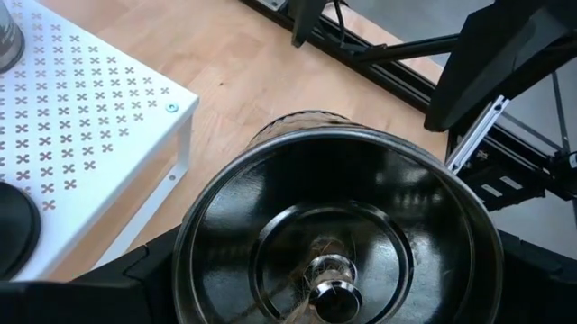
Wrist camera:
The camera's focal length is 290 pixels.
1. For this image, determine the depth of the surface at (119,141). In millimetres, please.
Estimated at 209 mm.
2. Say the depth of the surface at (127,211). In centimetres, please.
It's roughly 31.6 cm from the lens.
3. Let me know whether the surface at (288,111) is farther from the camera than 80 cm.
No
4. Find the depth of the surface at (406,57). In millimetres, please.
That's 510 mm.
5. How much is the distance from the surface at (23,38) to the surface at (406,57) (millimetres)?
Straight line: 507 mm.
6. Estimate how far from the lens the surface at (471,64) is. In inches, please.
It's roughly 5.3 in from the lens.
